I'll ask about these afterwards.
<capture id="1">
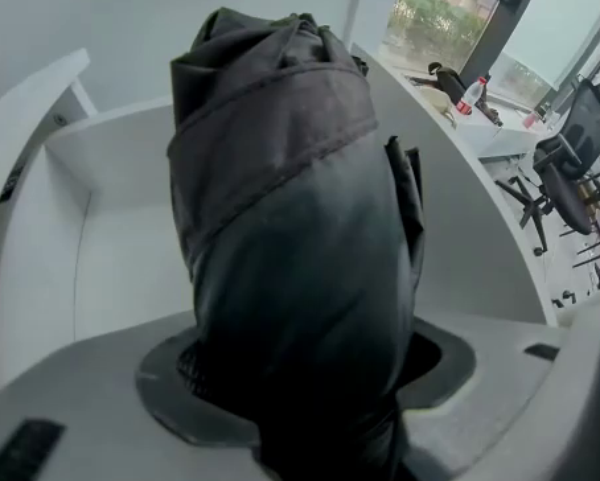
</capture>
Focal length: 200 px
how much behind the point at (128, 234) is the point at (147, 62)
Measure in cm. 10.5 centimetres farther.
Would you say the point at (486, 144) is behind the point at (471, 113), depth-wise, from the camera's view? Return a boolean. true
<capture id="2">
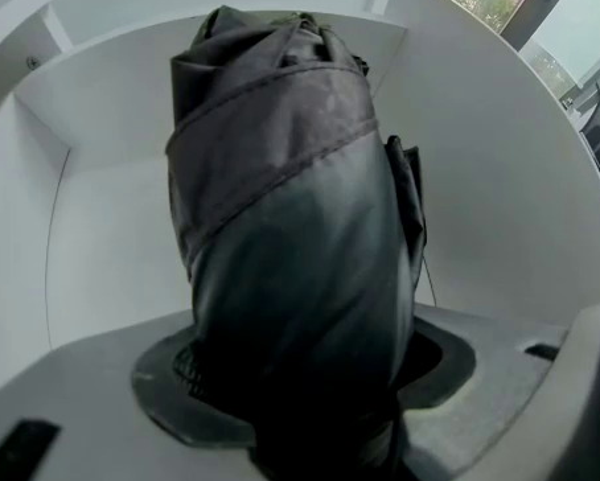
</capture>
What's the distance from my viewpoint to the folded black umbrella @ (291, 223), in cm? 5.6 centimetres or so.
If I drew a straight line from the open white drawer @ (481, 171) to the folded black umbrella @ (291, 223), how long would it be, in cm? Straight line: 47.0 centimetres.
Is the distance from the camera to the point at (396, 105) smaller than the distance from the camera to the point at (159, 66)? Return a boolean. false
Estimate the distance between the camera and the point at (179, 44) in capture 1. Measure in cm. About 25.2 centimetres from the camera.
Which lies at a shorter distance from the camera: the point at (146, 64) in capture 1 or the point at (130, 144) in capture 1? That's the point at (130, 144) in capture 1.
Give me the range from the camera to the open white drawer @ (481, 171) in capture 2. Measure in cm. Looks like 30.7 centimetres.
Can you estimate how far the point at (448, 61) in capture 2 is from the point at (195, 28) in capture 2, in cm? approx 54.1 centimetres
